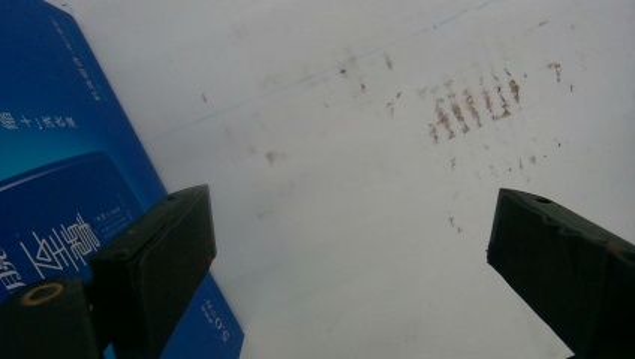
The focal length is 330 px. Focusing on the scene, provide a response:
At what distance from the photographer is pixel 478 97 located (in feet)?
0.757

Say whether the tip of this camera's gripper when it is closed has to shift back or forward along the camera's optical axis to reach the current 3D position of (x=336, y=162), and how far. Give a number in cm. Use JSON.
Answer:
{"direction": "forward", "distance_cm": 11.7}

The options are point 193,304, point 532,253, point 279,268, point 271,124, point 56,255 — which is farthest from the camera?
point 279,268

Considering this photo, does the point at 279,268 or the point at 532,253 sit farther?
the point at 279,268

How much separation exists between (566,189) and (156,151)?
1.001 feet

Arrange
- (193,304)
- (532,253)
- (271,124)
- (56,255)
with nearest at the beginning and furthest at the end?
1. (532,253)
2. (56,255)
3. (193,304)
4. (271,124)

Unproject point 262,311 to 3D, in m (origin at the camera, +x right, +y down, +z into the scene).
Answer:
(-0.042, 0.101, 0.248)

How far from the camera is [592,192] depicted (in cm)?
25.3

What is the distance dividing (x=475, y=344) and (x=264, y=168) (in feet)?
0.747

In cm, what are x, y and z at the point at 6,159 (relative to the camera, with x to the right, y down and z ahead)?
(-10.7, -0.7, 11.1)

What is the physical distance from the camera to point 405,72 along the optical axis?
0.733 ft

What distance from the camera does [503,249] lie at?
8.7 cm

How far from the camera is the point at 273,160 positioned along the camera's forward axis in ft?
0.745

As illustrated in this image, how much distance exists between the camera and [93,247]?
133mm

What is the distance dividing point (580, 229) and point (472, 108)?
0.187m

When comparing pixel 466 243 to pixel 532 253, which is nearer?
pixel 532 253

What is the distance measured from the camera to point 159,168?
0.221 metres

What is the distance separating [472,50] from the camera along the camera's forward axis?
22.4 cm

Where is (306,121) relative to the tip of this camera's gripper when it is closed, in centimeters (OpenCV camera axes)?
(-1.8, -4.7, 11.0)

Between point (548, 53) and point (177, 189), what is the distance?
10.98 inches

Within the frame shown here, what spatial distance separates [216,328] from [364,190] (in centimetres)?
13.6

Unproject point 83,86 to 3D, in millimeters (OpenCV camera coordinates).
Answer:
(-128, -51, 176)

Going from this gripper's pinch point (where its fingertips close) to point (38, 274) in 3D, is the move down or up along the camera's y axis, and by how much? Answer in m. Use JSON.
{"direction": "down", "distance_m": 0.023}

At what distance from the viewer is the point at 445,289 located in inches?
10.15

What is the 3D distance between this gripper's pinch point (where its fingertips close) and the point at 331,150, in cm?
11.9

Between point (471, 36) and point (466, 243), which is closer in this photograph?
point (471, 36)

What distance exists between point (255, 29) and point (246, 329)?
21.8 centimetres
